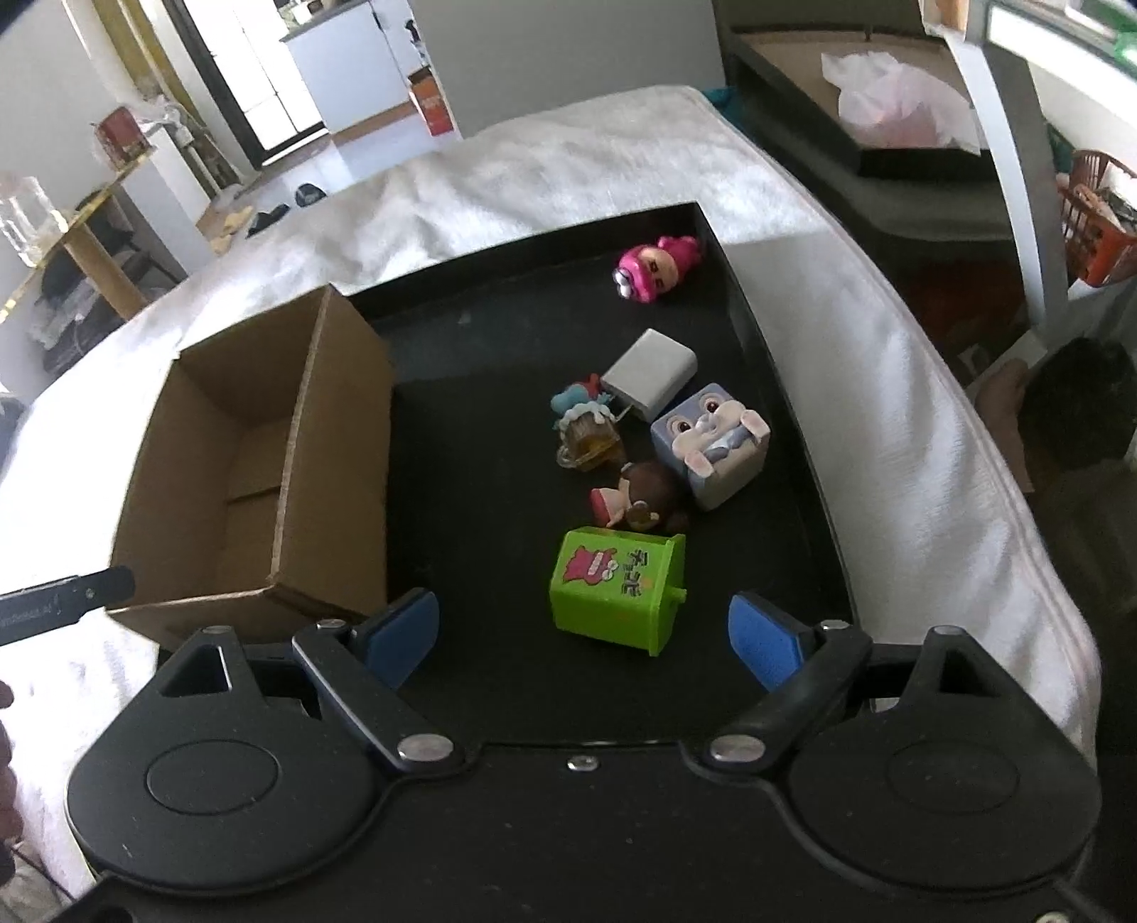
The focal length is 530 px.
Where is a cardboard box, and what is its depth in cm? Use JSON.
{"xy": [242, 455], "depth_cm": 33.7}
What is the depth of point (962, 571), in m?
0.208
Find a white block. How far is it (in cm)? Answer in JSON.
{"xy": [651, 373], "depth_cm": 29.5}
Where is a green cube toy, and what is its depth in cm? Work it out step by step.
Position in the image: (615, 590)
Edge pixels: (555, 563), (684, 600)
Apparent span = √((684 − 555)² + (600 − 563)²) = 134 px
Actual span ≈ 5.8 cm
Depth = focal length × actual span / apparent span = 530 × 5.8 / 134 = 22.9 cm
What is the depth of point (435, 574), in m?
0.276
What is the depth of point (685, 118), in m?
0.502
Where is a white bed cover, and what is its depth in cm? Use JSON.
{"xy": [853, 320], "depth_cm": 29.9}
